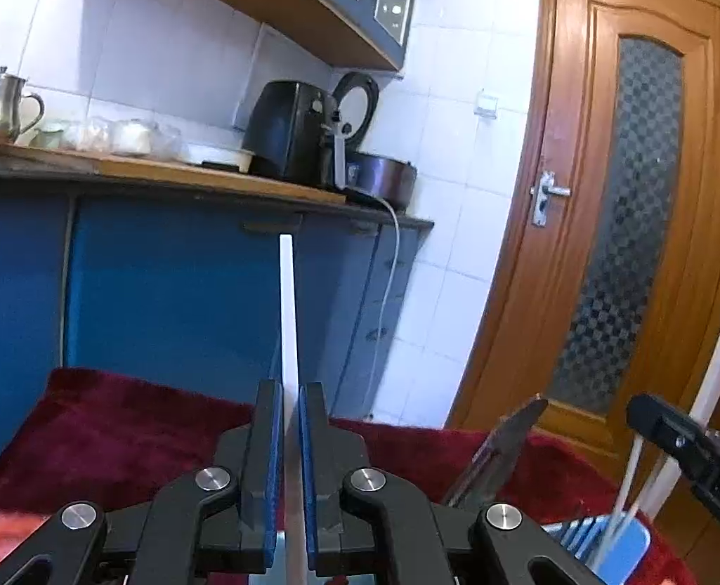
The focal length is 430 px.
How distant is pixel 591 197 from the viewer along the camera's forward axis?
1242mm

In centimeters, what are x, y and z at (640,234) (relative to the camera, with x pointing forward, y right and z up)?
(119.4, 92.8, 17.8)

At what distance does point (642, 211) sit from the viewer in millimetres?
1184

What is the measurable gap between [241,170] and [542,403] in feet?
3.122

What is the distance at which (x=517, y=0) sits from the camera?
1248 mm

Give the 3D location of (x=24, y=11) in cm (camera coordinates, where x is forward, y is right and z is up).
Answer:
(54.3, -65.8, 58.3)

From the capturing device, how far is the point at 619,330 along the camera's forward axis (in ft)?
4.129

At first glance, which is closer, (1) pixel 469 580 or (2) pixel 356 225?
(1) pixel 469 580

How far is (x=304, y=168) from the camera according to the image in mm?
1078

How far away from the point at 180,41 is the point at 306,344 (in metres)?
0.859

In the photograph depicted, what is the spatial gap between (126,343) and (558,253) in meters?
1.262

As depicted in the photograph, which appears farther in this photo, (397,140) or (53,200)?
(397,140)

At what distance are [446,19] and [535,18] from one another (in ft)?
1.118

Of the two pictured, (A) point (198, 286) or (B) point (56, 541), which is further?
(A) point (198, 286)

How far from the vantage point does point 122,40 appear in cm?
78.7

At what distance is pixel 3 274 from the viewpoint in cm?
33.1

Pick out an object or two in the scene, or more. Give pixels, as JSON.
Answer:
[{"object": "spoon", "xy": [289, 306]}]

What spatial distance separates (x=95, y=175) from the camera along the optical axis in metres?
0.386
